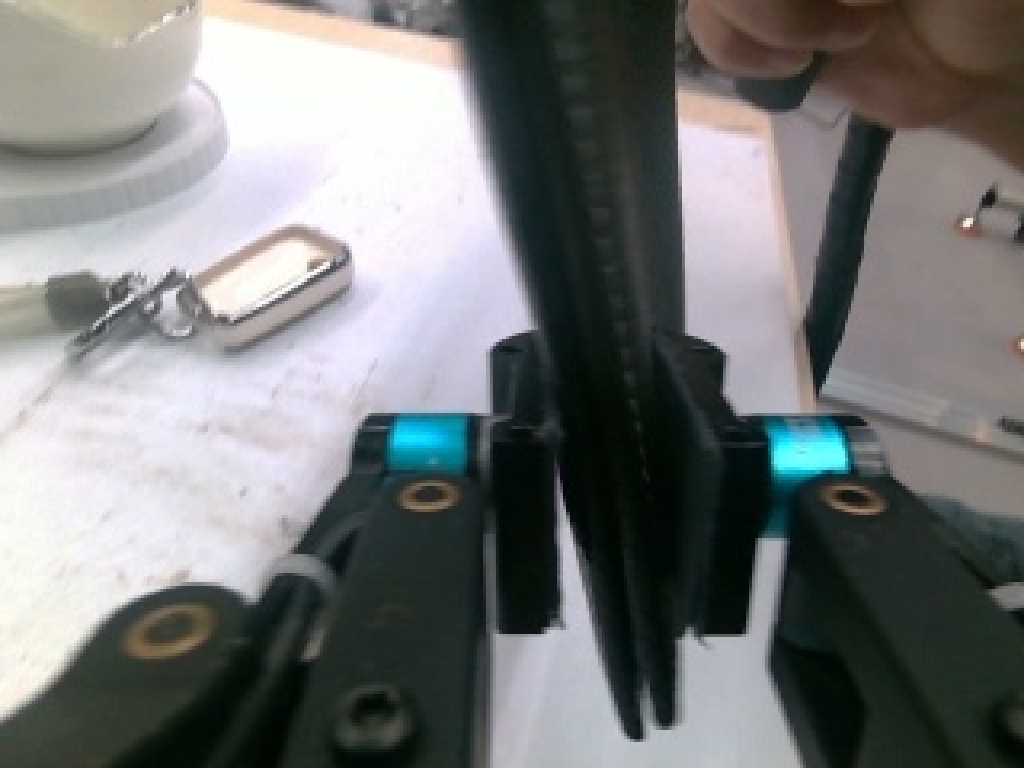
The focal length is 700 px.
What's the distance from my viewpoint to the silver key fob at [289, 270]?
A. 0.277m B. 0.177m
A. 0.277m
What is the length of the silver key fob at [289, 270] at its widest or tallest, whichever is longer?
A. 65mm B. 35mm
A. 65mm
